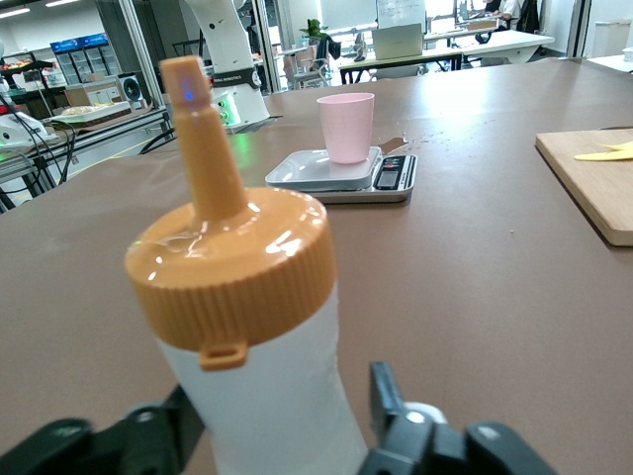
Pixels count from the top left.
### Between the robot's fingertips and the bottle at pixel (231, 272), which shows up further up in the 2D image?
In the 2D image, the bottle at pixel (231, 272) appears further up.

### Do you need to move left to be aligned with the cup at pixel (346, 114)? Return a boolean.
False

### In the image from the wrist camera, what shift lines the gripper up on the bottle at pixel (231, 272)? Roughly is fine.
Left by 1 centimetre / up by 6 centimetres.

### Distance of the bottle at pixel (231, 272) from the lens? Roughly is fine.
About 8 centimetres.

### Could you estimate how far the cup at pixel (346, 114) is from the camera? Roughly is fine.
About 48 centimetres.

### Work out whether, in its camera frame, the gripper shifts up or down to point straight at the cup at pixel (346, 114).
Up.

